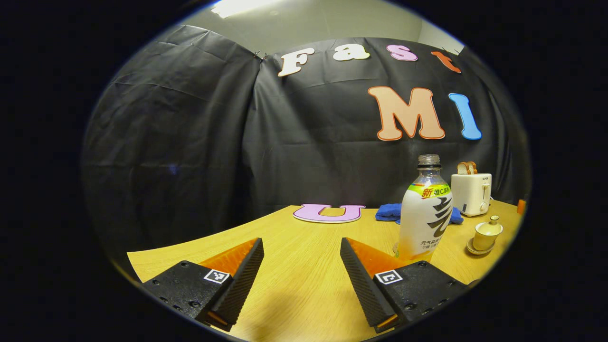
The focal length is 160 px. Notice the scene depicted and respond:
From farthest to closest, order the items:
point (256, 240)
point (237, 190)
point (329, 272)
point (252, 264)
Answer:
1. point (237, 190)
2. point (329, 272)
3. point (256, 240)
4. point (252, 264)

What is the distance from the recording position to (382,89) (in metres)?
0.599

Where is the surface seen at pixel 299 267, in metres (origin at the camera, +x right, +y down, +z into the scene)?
(-0.013, 0.203, 0.239)

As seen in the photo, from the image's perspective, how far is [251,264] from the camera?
0.313ft

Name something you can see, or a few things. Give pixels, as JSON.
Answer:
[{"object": "clear water bottle", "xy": [425, 213]}, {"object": "cream teacup", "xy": [486, 232]}]

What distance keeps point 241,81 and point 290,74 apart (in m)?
0.361

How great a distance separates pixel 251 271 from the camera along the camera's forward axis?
0.297 ft

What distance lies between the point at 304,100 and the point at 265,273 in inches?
37.15

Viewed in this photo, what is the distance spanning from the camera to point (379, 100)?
24.22 inches

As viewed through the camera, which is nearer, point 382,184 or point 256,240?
point 256,240

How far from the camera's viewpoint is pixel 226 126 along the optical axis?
29.68 inches

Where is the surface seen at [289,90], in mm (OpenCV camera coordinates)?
(-114, -636, 881)

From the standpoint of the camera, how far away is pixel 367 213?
61.4cm

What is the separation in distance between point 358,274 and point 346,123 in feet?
2.530

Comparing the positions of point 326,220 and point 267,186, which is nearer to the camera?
point 326,220

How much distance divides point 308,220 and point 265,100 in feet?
2.982

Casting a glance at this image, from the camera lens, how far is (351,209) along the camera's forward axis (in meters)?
0.685

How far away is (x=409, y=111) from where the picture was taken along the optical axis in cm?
56.4
